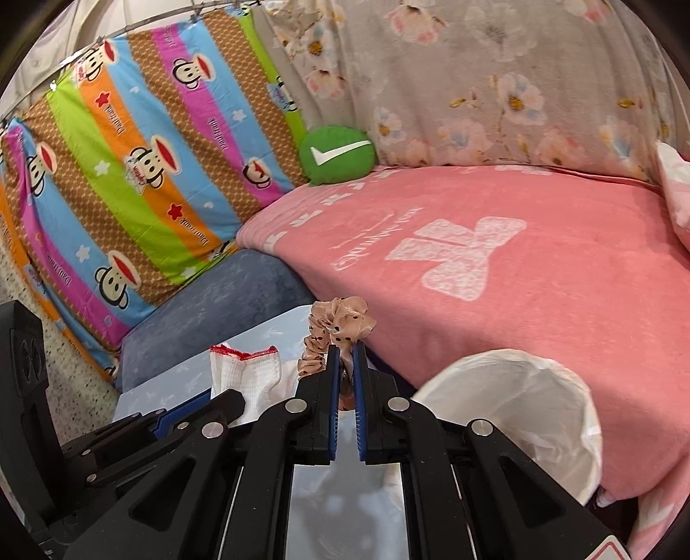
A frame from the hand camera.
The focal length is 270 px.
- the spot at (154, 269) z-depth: 33.4in.
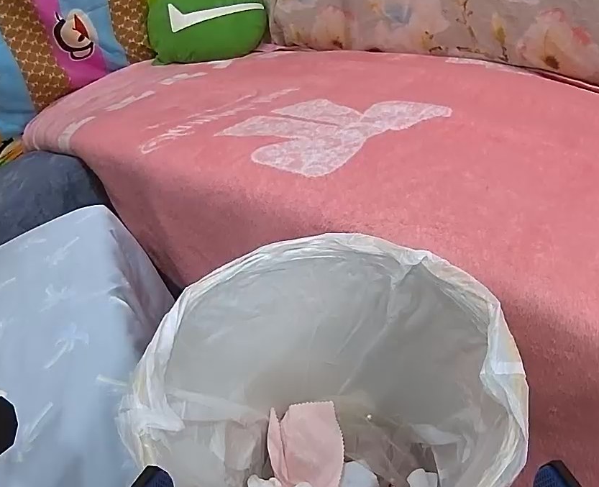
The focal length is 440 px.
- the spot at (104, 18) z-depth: 42.4in.
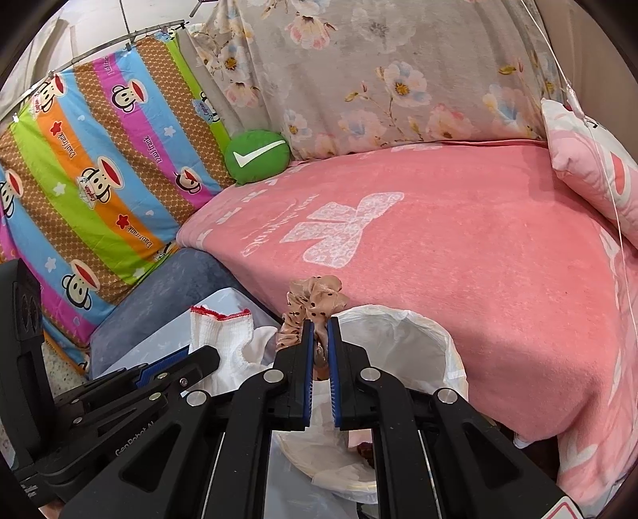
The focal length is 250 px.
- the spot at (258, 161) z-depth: 45.6in.
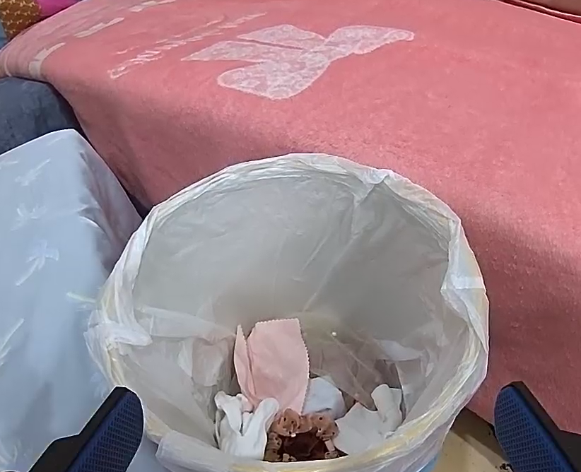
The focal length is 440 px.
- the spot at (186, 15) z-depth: 29.9in.
